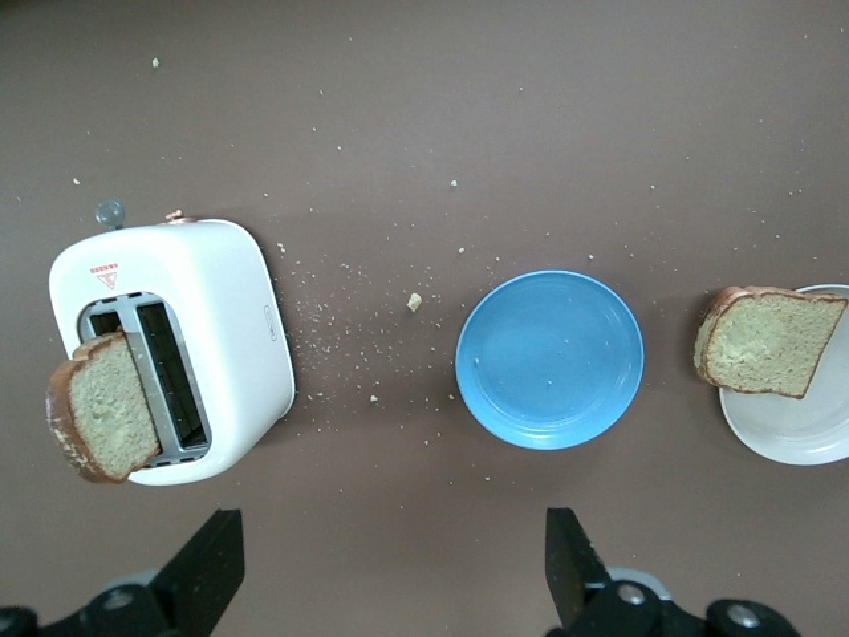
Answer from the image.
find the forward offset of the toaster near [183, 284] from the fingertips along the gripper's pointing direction 25.0 cm
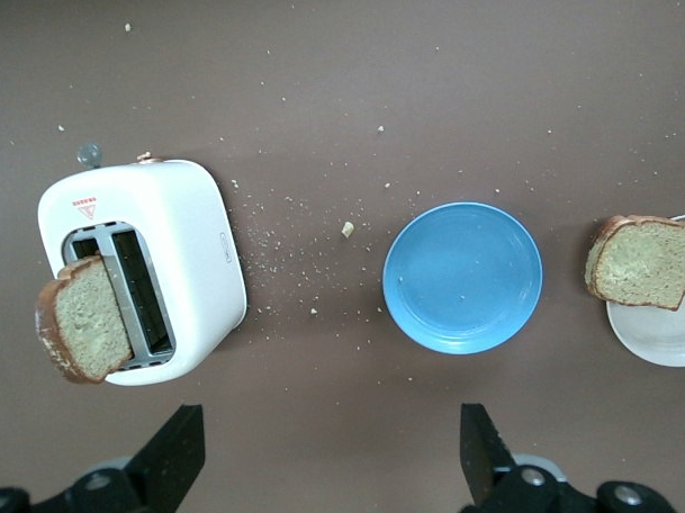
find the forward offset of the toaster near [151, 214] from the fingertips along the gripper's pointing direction 25.1 cm
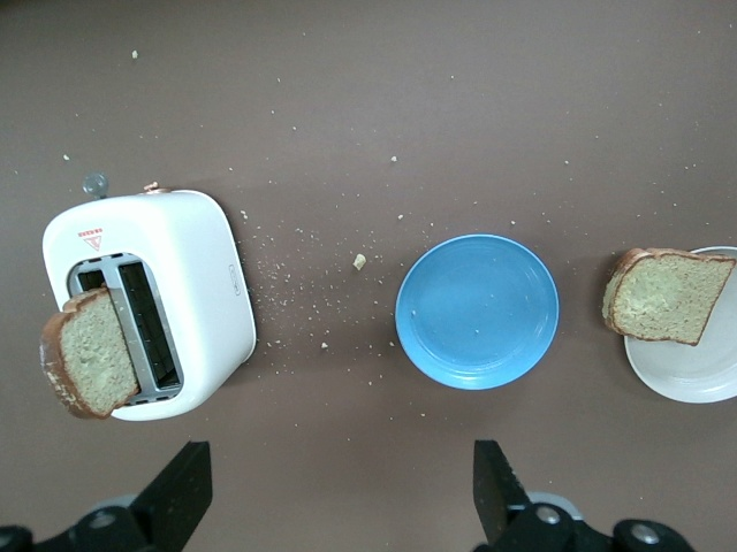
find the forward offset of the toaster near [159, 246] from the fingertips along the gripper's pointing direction 25.1 cm
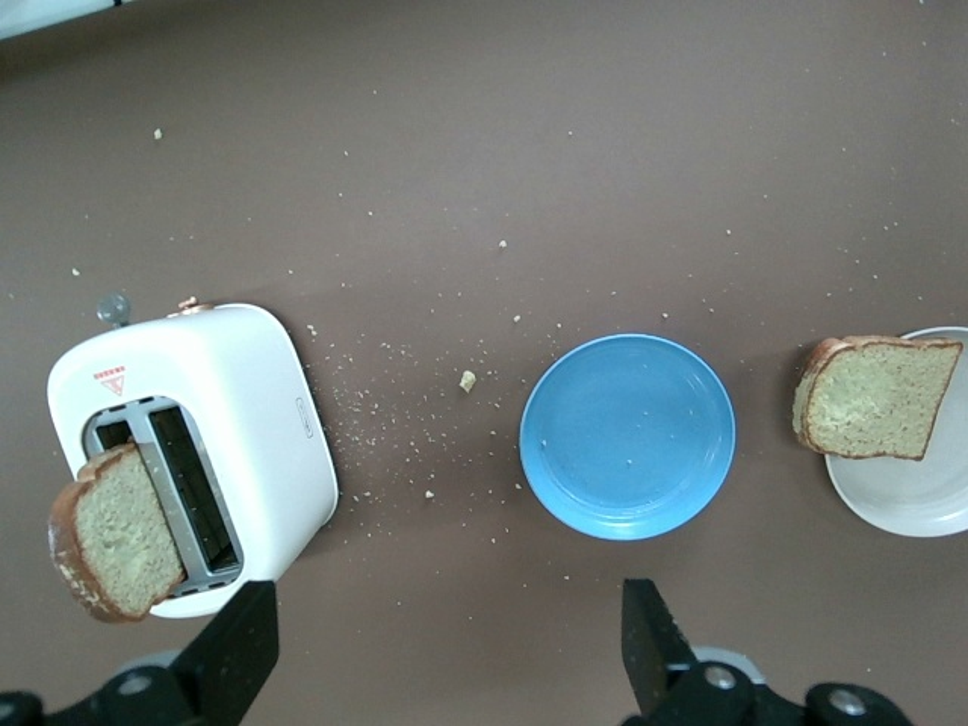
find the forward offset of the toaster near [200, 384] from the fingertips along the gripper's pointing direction 24.5 cm
